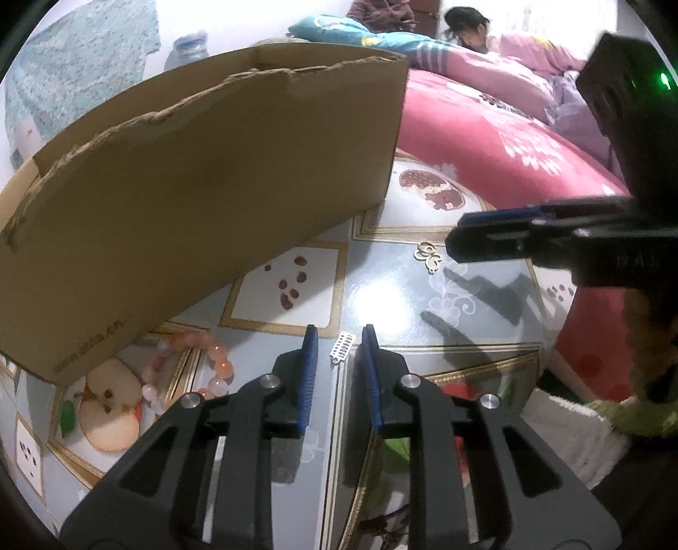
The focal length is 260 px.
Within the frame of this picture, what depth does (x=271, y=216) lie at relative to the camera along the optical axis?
0.442ft

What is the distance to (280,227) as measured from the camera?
5.73 inches

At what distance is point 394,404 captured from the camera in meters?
0.072

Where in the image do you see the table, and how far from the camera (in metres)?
[381, 296], 0.149 metres

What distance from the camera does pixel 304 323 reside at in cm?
13.7

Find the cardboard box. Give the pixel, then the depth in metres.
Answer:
(211, 190), 0.098 metres

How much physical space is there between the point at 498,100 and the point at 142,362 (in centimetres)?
67.3

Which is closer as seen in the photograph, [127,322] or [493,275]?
[127,322]

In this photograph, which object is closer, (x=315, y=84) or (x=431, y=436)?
(x=431, y=436)

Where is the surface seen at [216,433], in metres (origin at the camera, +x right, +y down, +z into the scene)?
(-0.039, 0.051, 0.065)

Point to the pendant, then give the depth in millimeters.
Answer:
(342,347), 130 millimeters

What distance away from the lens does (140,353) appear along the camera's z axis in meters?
0.118

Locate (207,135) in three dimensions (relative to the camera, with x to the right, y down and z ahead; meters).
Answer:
(-0.050, -0.053, 0.080)

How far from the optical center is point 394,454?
9.8 cm

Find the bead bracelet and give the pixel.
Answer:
[203,363]

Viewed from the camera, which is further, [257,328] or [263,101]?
[257,328]

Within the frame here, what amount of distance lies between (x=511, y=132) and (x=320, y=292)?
1.072 ft

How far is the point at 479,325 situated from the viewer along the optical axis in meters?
0.138

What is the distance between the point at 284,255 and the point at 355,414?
0.104 m

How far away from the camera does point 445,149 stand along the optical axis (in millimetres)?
266

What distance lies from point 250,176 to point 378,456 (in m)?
0.141
